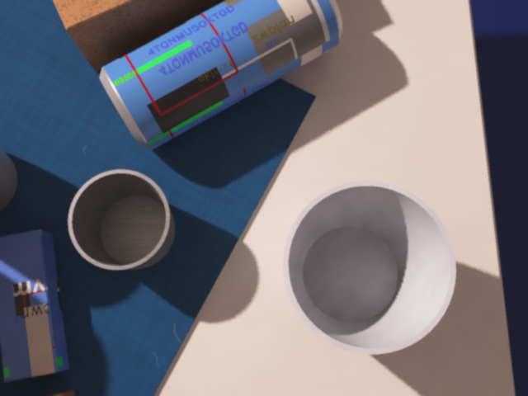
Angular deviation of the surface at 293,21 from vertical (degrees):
64
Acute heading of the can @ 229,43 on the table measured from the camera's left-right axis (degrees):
31
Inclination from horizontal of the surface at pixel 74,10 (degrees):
0
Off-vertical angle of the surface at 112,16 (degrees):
0
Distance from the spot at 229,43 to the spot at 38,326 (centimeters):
18.4
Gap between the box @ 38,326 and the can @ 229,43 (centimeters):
7.2
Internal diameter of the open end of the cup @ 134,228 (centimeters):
4.9
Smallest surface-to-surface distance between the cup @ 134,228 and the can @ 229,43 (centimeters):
1.9
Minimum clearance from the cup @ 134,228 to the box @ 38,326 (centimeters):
2.5
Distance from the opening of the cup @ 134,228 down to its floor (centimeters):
4.3
